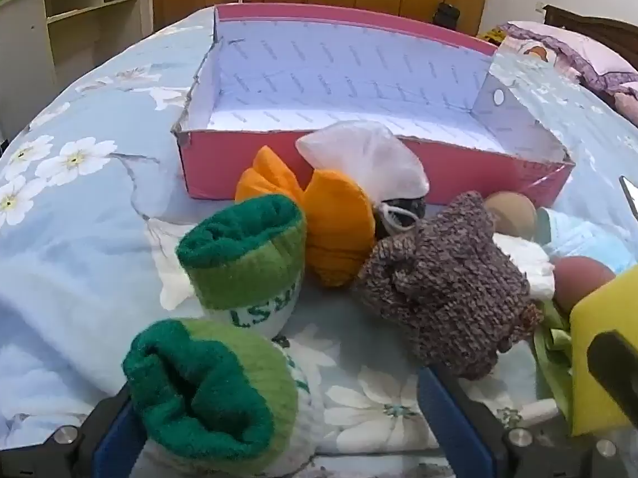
In image terms, the vertical direction the pink box at x=283, y=70 must move to reach the green knit sock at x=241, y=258 is down.
Compared with the pink box at x=283, y=70, the green knit sock is, in distance from the camera, closer.
